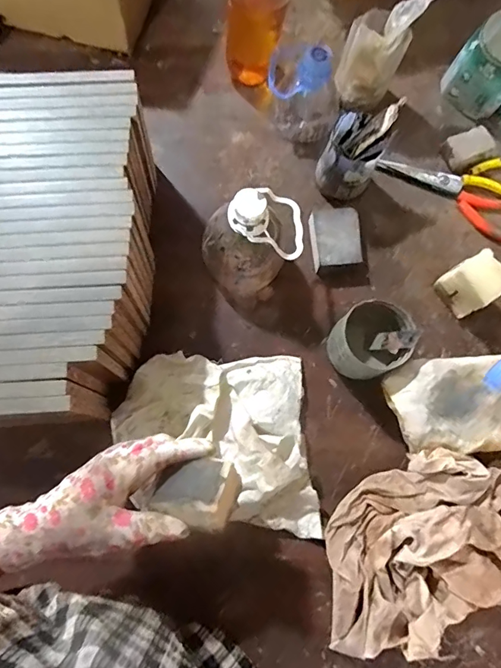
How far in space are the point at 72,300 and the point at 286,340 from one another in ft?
0.782

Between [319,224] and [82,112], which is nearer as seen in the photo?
[82,112]

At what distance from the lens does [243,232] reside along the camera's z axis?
0.424 meters

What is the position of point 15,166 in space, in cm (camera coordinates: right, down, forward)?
(-20.8, -14.8, 38.5)

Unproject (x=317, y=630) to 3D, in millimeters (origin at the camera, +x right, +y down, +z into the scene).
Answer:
(66, 292, 434)

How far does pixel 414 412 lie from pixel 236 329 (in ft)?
0.661

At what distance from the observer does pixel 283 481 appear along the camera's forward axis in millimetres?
421

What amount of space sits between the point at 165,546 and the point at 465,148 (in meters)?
0.572

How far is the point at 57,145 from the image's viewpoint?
0.396m

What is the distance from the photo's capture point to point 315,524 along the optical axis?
449 millimetres

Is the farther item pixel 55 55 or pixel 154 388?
pixel 55 55

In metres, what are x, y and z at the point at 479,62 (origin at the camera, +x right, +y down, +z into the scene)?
(0.263, -0.312, 0.529)

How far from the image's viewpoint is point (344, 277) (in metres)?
0.523

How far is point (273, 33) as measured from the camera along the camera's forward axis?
516 mm

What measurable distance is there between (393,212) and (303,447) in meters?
0.300

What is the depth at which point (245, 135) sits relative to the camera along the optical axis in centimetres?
55.5

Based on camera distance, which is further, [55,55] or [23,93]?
[55,55]

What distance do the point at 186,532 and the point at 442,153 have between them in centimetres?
52.3

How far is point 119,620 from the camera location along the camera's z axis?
1.010 feet

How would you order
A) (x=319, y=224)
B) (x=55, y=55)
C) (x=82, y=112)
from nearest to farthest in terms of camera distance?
1. (x=82, y=112)
2. (x=319, y=224)
3. (x=55, y=55)

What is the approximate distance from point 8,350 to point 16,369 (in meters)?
0.017

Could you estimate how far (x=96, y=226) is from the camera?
37.5cm

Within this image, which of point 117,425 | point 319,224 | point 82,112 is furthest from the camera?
point 319,224
